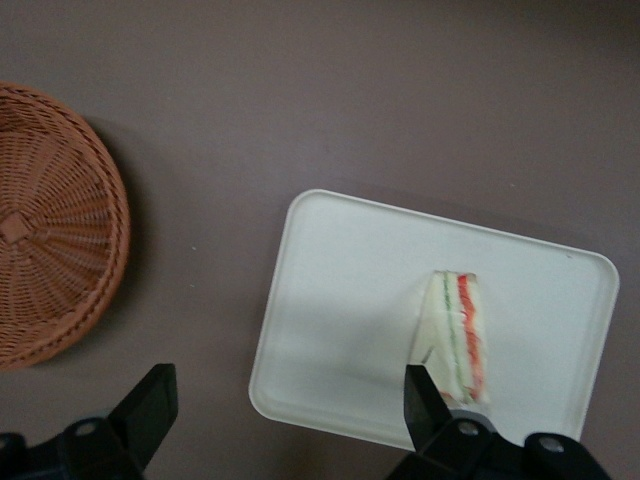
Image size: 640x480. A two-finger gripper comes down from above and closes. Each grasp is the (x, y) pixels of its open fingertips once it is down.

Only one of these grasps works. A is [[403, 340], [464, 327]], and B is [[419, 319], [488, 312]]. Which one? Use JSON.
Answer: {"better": "B", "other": "finger_hits_object"}

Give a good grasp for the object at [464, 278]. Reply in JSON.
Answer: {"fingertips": [[424, 337], [485, 335]]}

